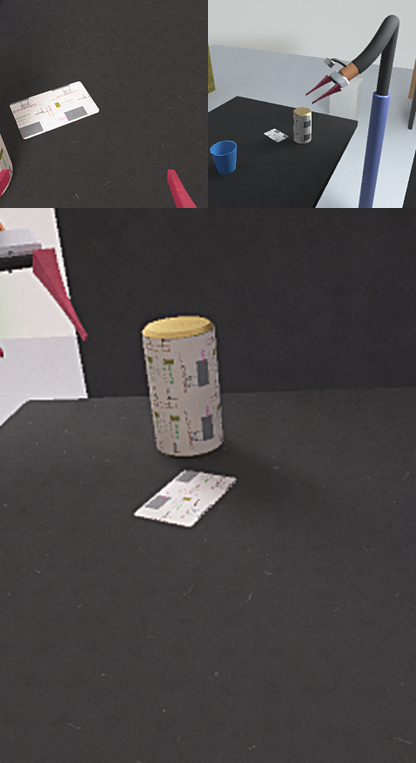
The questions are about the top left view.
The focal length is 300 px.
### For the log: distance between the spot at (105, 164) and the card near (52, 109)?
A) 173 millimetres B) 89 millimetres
B

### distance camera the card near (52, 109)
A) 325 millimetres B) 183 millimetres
A

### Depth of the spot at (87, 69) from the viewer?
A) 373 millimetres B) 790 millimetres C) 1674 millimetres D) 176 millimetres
A

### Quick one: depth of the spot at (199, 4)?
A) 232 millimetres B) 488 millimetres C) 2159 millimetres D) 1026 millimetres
B

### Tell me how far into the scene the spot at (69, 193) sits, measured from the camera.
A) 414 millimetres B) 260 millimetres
B

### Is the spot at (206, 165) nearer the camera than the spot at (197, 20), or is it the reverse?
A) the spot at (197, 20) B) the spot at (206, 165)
B

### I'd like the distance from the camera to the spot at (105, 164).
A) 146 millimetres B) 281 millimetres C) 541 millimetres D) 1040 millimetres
B

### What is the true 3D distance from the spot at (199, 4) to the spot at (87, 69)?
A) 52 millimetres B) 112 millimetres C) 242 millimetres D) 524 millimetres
C

